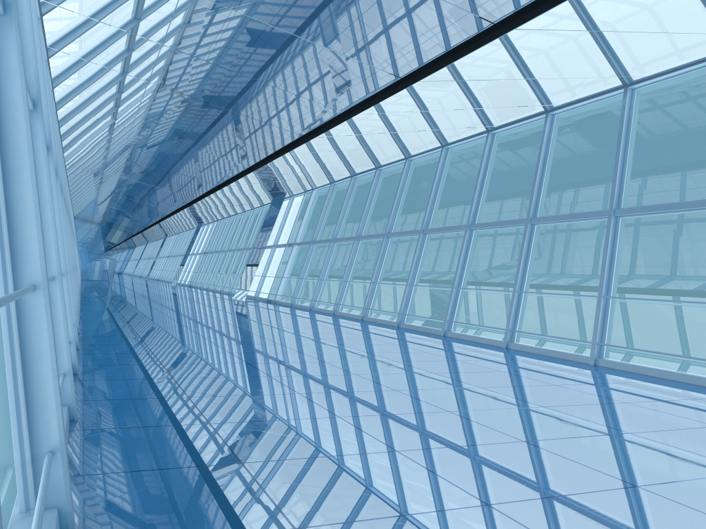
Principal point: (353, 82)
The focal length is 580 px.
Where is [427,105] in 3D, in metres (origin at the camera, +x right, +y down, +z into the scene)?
(1.22, 0.36, 9.50)

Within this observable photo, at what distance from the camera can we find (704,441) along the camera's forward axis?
4353 mm

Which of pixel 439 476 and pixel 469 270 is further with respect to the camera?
pixel 469 270

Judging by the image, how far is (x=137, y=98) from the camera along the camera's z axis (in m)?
11.3

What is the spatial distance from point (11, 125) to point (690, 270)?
57.4 m

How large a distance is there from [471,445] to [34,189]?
10.7 feet

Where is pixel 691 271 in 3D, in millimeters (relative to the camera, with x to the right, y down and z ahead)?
(28500, 15849, 49094)

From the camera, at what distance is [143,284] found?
40384mm

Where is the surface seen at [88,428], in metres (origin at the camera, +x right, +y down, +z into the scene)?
(-1.78, 2.33, 3.92)

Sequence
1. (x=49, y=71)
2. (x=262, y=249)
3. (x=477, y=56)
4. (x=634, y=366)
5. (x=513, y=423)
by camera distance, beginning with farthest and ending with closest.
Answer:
(x=262, y=249), (x=49, y=71), (x=634, y=366), (x=477, y=56), (x=513, y=423)

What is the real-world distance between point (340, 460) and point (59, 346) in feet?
7.21

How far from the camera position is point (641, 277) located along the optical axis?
1879 inches

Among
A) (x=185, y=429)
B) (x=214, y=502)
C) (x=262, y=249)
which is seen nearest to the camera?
(x=214, y=502)

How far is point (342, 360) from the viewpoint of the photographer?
769 cm

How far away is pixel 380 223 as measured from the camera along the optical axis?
1522 inches

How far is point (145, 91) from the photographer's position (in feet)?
35.4

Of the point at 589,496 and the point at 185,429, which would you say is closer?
the point at 589,496

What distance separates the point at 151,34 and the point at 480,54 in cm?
456

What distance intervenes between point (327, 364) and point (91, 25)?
223 inches

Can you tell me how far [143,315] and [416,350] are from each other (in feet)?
24.1

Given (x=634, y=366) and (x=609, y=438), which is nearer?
(x=609, y=438)

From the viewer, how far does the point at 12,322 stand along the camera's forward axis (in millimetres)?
37777

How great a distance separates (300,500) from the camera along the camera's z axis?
9.33 ft
